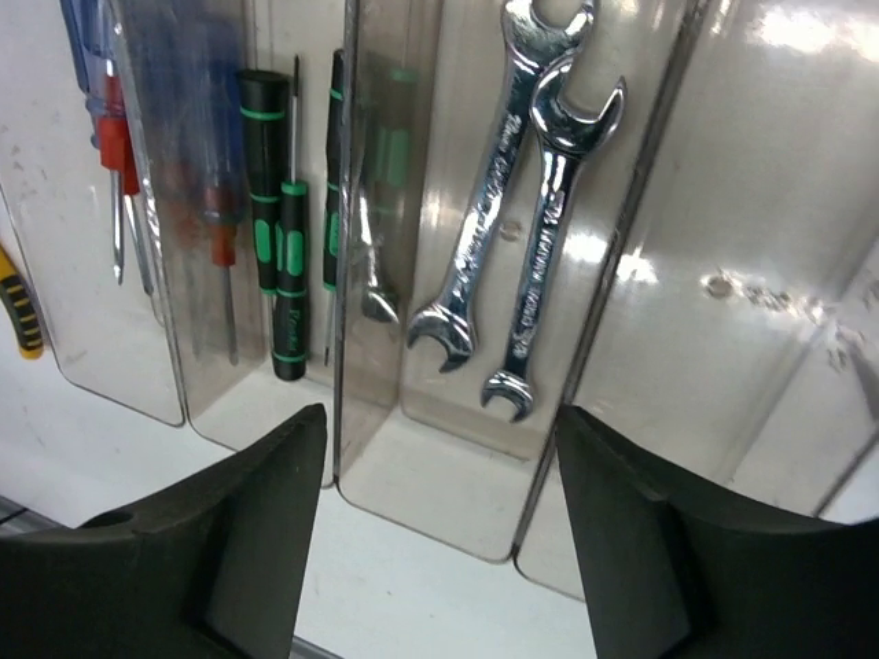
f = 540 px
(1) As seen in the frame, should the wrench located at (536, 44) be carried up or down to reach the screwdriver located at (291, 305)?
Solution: down
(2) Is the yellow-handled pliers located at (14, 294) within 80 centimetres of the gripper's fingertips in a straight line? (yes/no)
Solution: yes
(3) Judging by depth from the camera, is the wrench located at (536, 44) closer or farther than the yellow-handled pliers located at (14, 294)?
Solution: closer
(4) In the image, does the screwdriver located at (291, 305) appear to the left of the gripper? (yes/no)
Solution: yes
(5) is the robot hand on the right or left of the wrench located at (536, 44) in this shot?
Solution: left
